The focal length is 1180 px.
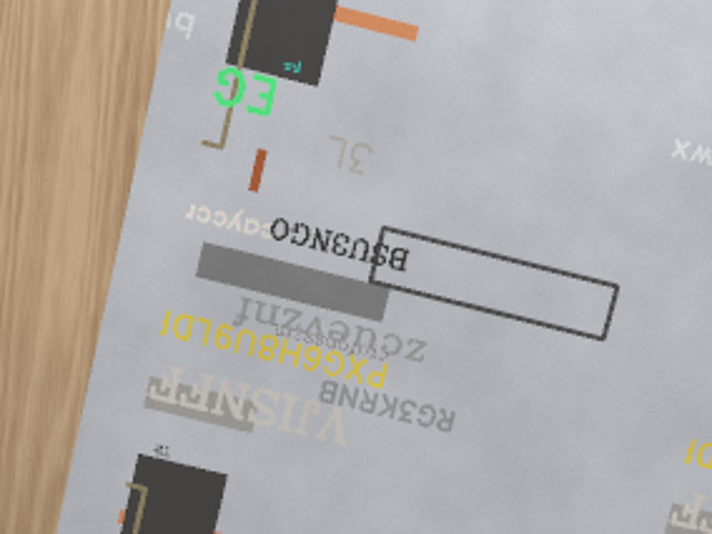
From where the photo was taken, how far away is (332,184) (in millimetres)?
367

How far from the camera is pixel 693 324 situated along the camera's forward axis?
1.179 feet

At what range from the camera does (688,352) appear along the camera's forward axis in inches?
14.20

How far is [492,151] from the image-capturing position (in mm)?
360

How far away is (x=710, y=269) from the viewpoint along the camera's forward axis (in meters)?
0.357

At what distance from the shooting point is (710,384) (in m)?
0.361

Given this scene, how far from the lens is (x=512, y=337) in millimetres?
367

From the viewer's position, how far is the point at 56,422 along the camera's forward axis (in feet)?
1.271
